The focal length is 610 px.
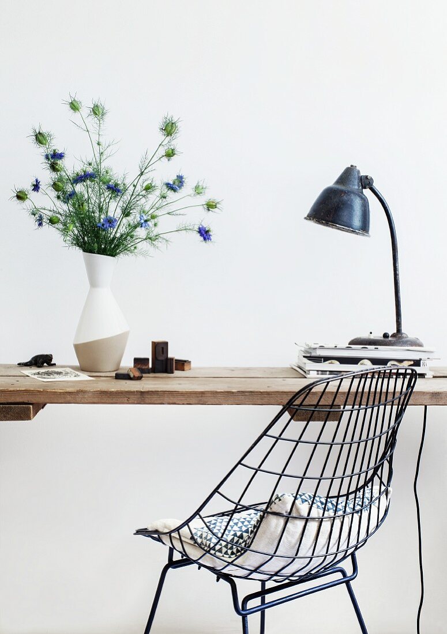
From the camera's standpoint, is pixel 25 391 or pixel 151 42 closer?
pixel 25 391

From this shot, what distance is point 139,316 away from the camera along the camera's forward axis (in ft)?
6.73

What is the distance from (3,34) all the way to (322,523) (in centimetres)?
180

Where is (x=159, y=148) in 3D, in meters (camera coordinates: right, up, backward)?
(-0.21, 0.56, -2.02)

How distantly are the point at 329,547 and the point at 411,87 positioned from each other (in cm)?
158

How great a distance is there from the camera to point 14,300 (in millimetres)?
2021

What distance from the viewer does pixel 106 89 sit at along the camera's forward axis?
202 cm

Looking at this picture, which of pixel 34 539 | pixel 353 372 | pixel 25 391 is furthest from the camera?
pixel 34 539

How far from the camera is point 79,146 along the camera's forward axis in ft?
6.61

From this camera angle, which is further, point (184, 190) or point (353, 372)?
point (184, 190)

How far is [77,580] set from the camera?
6.59 feet

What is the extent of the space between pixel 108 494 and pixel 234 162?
1187mm

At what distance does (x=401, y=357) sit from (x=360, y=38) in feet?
3.67

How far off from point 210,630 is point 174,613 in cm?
13

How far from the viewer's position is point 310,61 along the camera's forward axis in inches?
81.4

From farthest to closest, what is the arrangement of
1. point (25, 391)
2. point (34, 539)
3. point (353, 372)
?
point (34, 539)
point (25, 391)
point (353, 372)

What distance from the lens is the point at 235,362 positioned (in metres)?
2.07

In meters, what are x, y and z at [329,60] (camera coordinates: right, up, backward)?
(0.36, 0.87, -2.07)

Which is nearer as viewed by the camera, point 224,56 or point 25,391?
point 25,391

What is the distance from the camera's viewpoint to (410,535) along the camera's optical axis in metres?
2.09

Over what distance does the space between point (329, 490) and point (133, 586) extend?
1141 millimetres

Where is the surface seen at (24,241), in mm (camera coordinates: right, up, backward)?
(-660, 250, -2018)

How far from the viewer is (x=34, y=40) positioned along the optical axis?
78.7 inches
